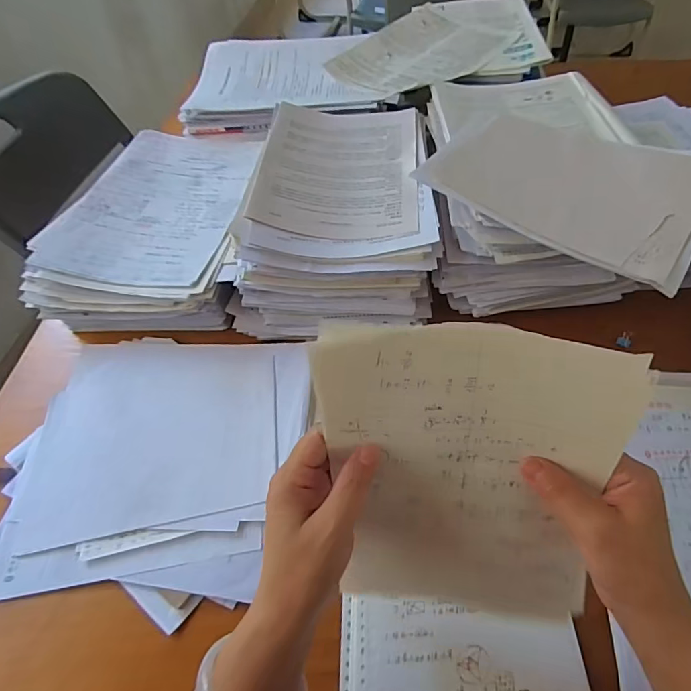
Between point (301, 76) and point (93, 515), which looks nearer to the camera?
point (93, 515)

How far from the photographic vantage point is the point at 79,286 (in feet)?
1.911

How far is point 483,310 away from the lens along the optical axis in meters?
0.554

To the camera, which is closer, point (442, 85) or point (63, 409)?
point (63, 409)

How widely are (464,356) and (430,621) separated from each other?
27.8cm

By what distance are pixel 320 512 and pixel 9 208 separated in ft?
4.045

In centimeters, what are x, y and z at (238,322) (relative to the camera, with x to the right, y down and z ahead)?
(-13.2, -3.2, 60.1)

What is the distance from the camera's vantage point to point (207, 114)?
732 mm

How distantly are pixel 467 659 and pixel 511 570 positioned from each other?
98 millimetres

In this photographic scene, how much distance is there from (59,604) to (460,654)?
14.52 inches

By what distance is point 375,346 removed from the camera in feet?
0.865

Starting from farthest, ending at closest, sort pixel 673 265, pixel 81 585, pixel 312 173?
pixel 312 173 > pixel 81 585 > pixel 673 265

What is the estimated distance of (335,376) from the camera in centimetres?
27.4

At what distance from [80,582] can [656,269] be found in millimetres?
620

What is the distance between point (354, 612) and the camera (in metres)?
0.421

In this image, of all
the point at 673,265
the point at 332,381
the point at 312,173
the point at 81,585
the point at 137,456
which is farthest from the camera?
the point at 312,173

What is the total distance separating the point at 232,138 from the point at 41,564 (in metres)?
0.600

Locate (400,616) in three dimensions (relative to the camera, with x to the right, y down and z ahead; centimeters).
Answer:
(5.2, 24.0, 41.0)

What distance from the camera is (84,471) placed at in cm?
52.0

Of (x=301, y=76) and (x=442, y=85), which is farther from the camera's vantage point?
(x=301, y=76)

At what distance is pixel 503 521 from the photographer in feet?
1.069

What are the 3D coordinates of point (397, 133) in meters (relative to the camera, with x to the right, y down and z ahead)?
(0.076, -0.299, 0.623)

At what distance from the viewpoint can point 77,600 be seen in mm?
465
